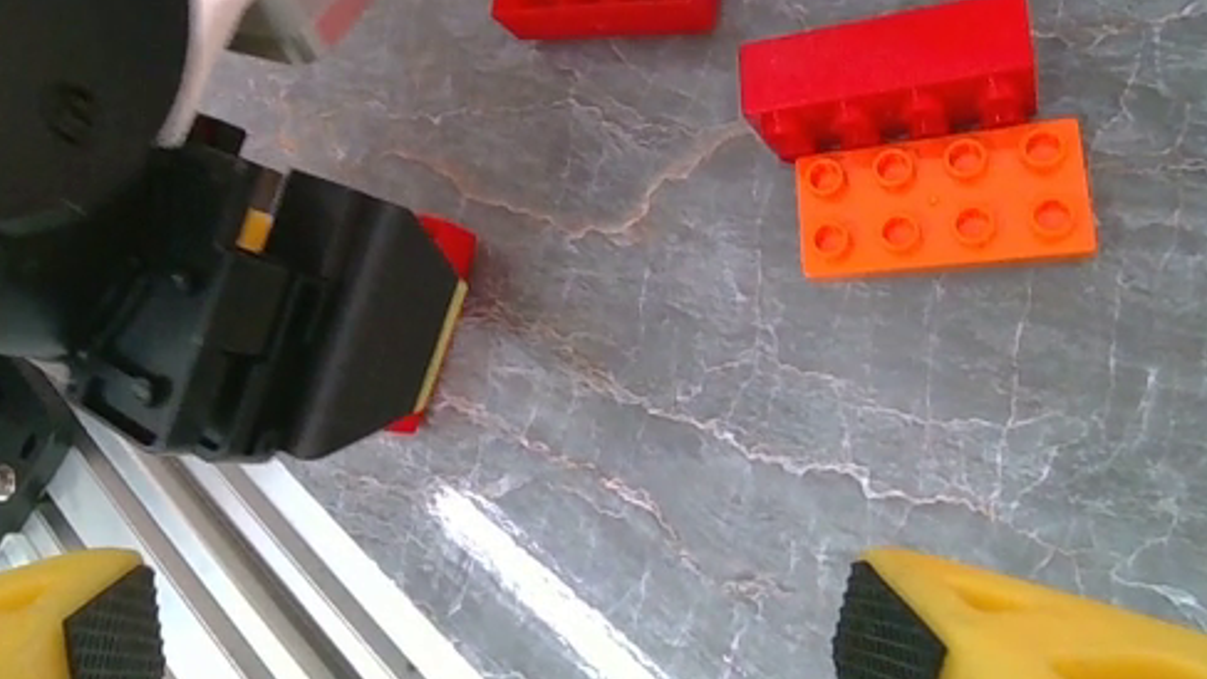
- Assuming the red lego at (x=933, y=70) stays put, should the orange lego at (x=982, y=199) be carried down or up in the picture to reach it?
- Up.
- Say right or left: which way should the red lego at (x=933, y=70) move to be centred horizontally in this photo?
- Left.
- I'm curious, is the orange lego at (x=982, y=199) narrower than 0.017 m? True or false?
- False.
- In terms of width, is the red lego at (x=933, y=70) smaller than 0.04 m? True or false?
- True.
